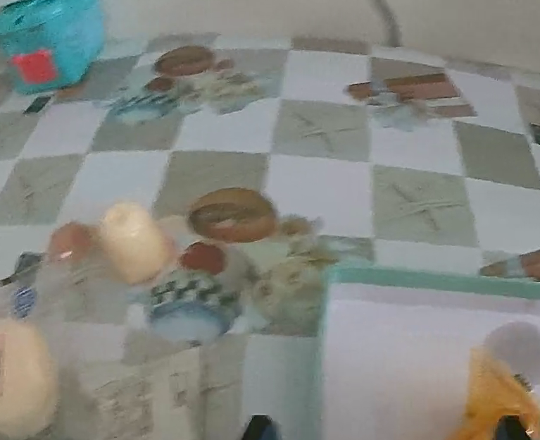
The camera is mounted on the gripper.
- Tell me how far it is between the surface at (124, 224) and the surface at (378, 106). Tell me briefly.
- As the crow flies, the surface at (124, 224) to the surface at (378, 106) is 8.0 inches.
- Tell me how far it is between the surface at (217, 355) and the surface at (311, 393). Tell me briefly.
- As the crow flies, the surface at (217, 355) to the surface at (311, 393) is 2.0 inches.
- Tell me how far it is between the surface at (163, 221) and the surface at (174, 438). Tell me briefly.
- As the crow flies, the surface at (163, 221) to the surface at (174, 438) is 5.0 inches.
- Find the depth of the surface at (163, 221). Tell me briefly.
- The surface at (163, 221) sits 9.9 inches from the camera.
